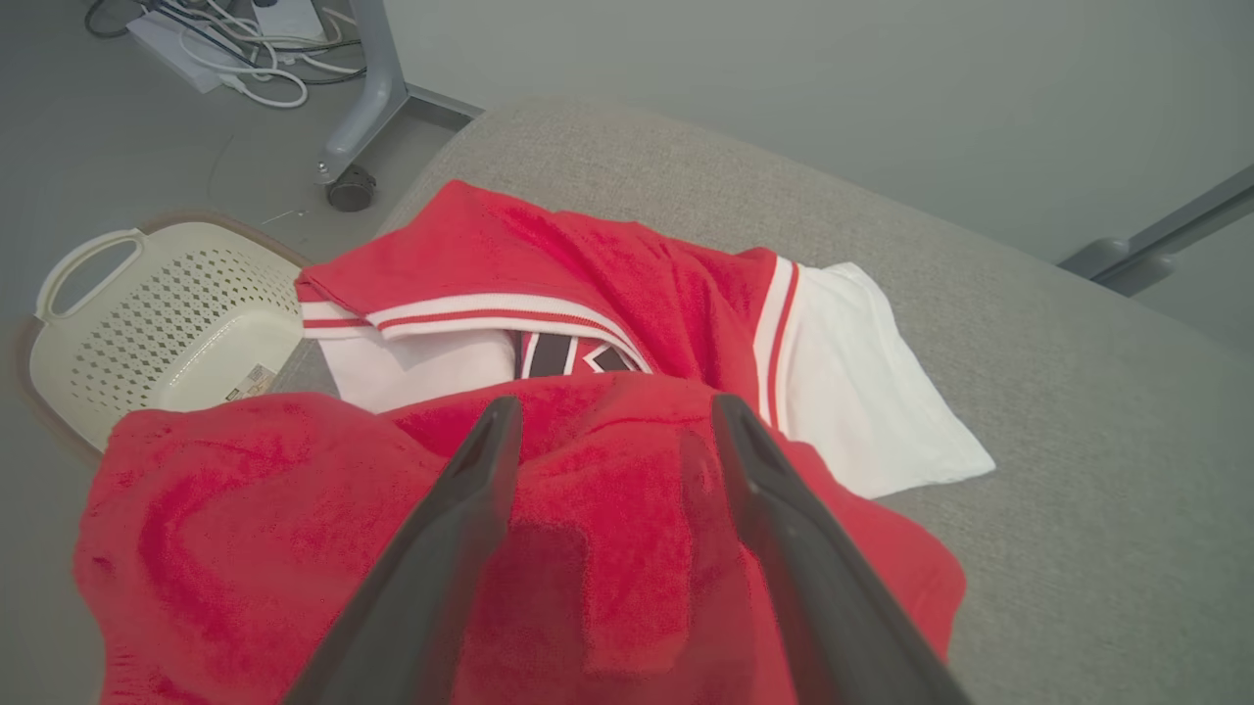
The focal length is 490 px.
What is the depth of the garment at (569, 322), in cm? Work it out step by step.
Physical size: about 29.0 cm
Edge pixels: (300, 276), (932, 386)
Size in pixels = sqrt((932 - 300)^2 + (386 - 276)^2) = 642 px
Distance = focal length * physical size / size in pixels = 490 * 29.0 / 642 = 22.1 cm
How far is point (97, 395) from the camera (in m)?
0.445
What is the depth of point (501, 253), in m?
0.190
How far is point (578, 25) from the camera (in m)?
0.523
